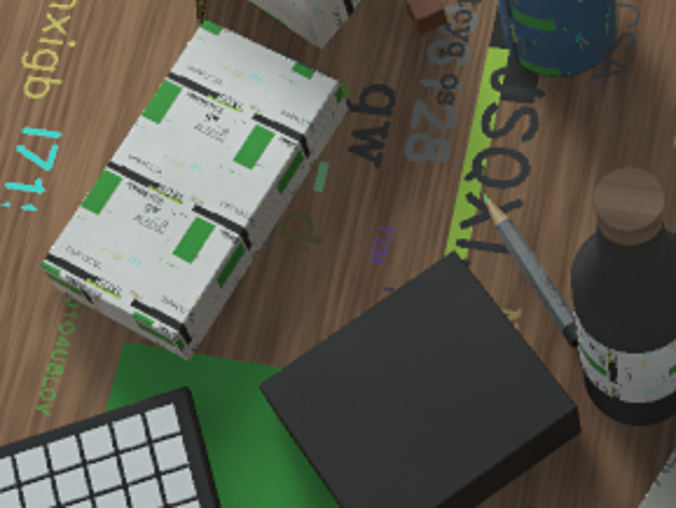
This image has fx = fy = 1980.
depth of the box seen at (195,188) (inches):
43.9
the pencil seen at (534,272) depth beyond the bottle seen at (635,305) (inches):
6.9
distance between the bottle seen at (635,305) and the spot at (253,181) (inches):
10.8
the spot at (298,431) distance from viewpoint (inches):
41.1
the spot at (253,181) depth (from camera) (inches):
43.7
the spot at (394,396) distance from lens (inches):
41.0
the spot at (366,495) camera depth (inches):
40.3
